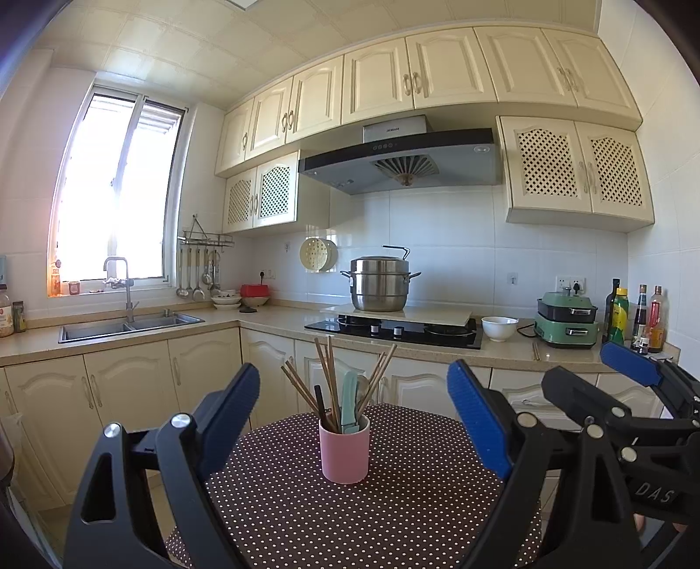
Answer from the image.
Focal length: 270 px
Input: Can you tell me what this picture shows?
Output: A kitchen with cream cabinets, a stove with a large metal pot on it, and a pink cup of utensils on a polka-dot table in front, seen between black and blue gripper arms.
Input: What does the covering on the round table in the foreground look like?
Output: It is dark brown with small white polka dots.
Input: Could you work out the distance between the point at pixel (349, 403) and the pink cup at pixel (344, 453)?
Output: 3.3 inches
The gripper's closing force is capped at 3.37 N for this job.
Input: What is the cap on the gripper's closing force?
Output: The closing force is capped at 3.37 N.
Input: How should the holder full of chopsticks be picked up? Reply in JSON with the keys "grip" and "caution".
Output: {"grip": "close gently around the sides of the cup and lift straight up", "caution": "keep it upright so the utensils don't tip out"}
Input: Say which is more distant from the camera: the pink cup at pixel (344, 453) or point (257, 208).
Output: Point (257, 208)
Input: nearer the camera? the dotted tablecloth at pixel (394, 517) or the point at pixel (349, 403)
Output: The dotted tablecloth
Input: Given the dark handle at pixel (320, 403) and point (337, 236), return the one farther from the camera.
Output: Point (337, 236)
